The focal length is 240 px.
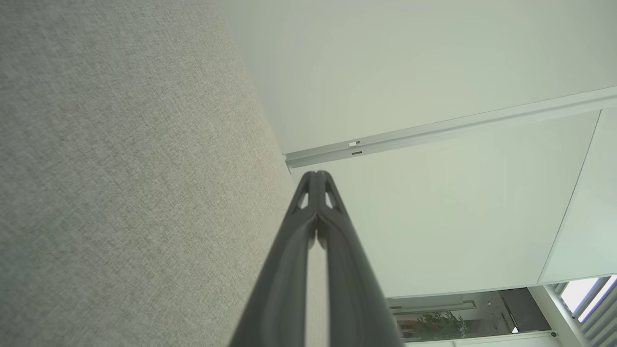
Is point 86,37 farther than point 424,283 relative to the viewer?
No

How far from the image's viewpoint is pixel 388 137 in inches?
26.36

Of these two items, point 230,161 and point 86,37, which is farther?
point 230,161

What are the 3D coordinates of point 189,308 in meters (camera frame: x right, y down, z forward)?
(-0.087, 0.102, 0.169)

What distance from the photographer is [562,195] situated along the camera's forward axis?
2.289ft

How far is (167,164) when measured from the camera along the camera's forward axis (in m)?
0.174

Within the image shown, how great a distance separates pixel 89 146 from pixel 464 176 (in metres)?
0.840

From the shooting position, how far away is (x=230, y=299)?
0.210m

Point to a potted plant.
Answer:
(436, 325)

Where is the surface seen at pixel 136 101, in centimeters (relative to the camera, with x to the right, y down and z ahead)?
(-11.8, -4.5, 15.8)

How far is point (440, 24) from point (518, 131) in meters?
0.368

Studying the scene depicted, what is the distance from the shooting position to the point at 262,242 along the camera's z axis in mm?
282

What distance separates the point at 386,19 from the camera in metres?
0.503

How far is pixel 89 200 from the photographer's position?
12.1 cm

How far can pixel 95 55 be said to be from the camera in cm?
13.7

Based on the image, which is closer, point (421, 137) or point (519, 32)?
point (519, 32)

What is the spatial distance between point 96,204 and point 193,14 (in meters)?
0.213

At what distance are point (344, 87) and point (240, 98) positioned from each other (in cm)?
37.0
